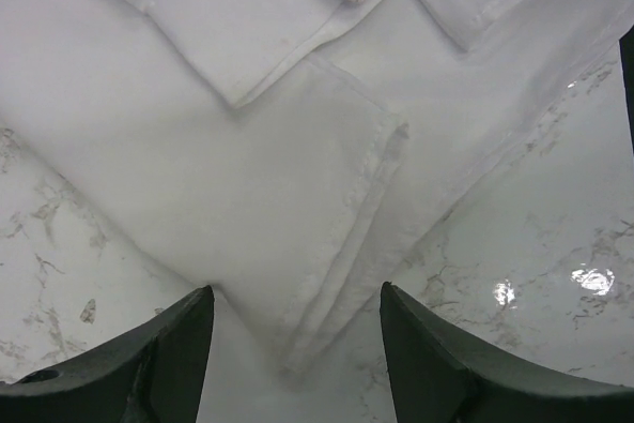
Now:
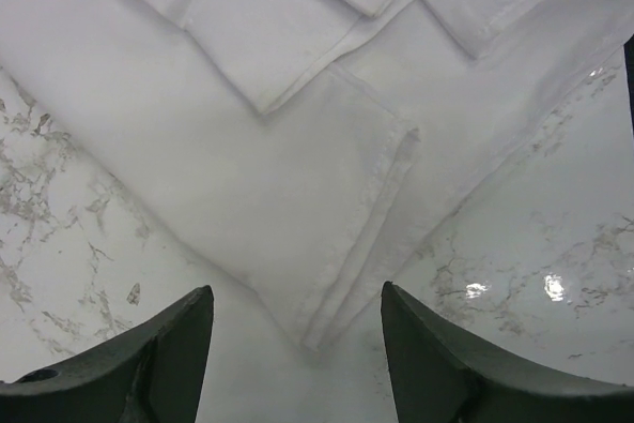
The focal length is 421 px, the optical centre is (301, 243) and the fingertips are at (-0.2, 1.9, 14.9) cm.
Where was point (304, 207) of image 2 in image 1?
[282, 211]
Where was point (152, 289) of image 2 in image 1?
[109, 305]
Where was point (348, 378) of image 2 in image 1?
[331, 401]
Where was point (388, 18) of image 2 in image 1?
[372, 5]
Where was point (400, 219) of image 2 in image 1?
[388, 224]
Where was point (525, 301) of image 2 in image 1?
[521, 312]
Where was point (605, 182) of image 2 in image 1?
[603, 184]
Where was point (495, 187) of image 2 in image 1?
[488, 190]
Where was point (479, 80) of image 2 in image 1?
[470, 74]
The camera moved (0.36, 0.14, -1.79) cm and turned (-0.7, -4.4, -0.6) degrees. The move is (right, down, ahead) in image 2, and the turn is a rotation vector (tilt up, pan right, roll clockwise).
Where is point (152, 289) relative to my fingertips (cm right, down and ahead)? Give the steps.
In image 1: (109, 305)
Lens distortion: small
Corrected for the turn = (109, 305) rotated by (0.7, 4.4, 0.6) degrees = (147, 296)
Disparity in y = 296 - 289 = 7 px, too small to triangulate
Estimated depth ≈ 20.3 cm
Right of the camera = (x - centre x) × depth / focal length = (152 - 301) × 20.3 / 421 = -7.2 cm
Down from the camera = (y - centre y) × depth / focal length = (289 - 243) × 20.3 / 421 = 2.2 cm
Offset = (right, down, depth) - fingertips = (-7.2, 2.2, 20.3) - (-0.2, 1.9, 14.9) = (-7.0, 0.3, 5.4) cm
Between the fingers? no
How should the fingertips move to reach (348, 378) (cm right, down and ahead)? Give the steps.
In image 1: (331, 401)
Lens distortion: small
Corrected for the turn = (331, 401) rotated by (0.7, 4.4, 0.6) degrees = (362, 397)
Disparity in y = 397 - 378 = 19 px
Pixels from centre = 397 - 243 = 154 px
Depth = (focal length × move down - pixels from centre × move ahead) / disparity = (421 × 0.14 - 154 × (-1.79)) / 19 = (58.94 - (-275.66)) / 19 = 334.6 / 19 = 17.6 cm
Right of the camera = (x - centre x) × depth / focal length = (348 - 301) × 17.6 / 421 = 2.0 cm
Down from the camera = (y - centre y) × depth / focal length = (378 - 243) × 17.6 / 421 = 5.6 cm
Offset = (right, down, depth) - fingertips = (2.0, 5.6, 17.6) - (-0.2, 1.9, 14.9) = (2.2, 3.7, 2.7) cm
Between the fingers? no
